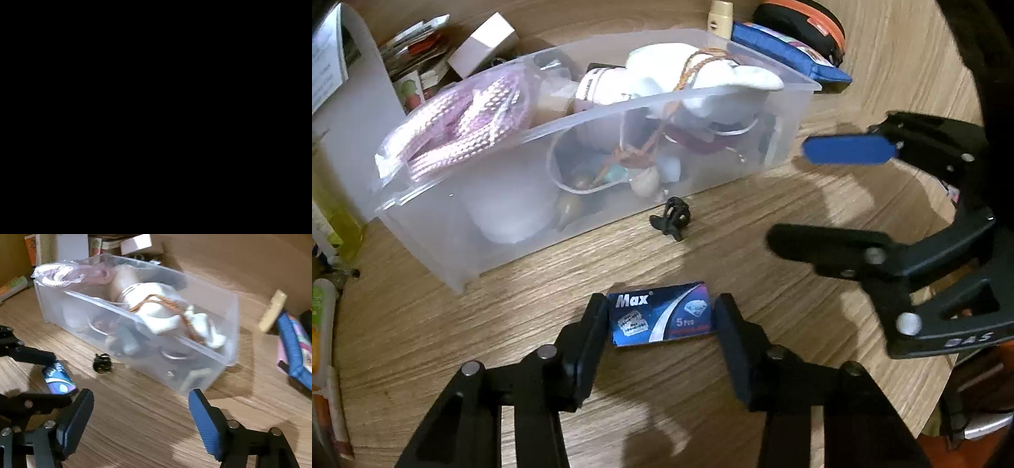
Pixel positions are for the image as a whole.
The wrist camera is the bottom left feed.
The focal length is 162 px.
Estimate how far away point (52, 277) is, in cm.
14.7
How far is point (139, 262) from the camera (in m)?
0.254
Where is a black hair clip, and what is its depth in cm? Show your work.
Location: (102, 363)
Endpoints: (92, 364), (112, 362)
Size in pixels = √((112 − 92)² + (364 − 362)²) = 20 px
Actual size ≈ 2.3 cm
Depth = focal length × actual size / size in pixels = 162 × 2.3 / 20 = 18.6 cm
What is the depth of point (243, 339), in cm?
25.4
